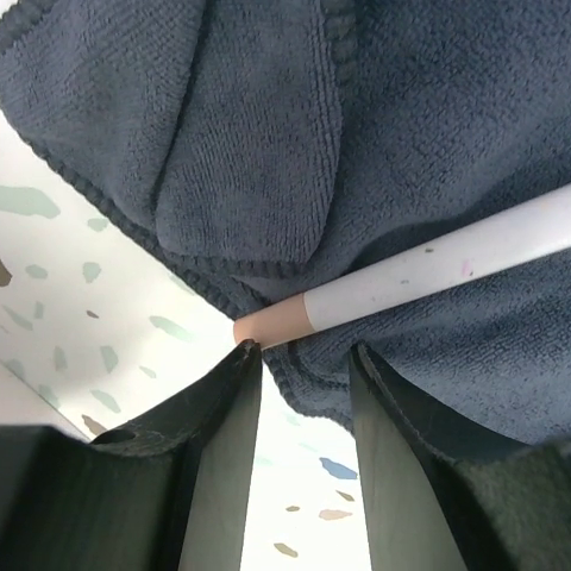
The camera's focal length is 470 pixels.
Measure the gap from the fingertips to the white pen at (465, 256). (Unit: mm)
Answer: 58 millimetres
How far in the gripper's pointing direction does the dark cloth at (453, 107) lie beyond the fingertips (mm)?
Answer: 16 millimetres
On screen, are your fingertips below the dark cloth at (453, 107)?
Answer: yes
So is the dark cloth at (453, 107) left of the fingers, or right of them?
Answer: right
